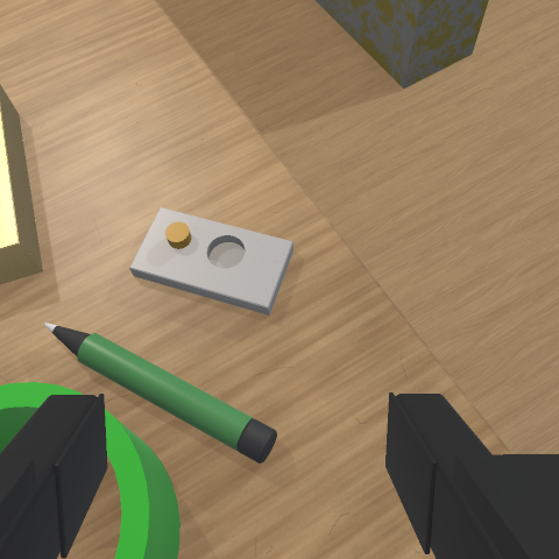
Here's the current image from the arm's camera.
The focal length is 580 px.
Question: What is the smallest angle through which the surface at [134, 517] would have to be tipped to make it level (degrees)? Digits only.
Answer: 0

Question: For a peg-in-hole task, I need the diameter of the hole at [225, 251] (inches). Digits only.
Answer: 0.7

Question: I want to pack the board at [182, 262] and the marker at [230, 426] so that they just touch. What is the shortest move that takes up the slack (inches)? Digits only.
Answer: 1.3

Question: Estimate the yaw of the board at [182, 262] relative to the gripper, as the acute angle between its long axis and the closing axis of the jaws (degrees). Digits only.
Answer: 20

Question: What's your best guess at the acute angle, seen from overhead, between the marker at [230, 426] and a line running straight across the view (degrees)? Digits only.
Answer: 28

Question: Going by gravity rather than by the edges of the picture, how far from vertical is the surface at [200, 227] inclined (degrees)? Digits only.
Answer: 90

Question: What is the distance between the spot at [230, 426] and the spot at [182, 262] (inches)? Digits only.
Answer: 3.1

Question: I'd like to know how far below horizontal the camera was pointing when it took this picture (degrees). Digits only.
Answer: 62

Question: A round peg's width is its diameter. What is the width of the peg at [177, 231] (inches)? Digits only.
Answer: 0.4

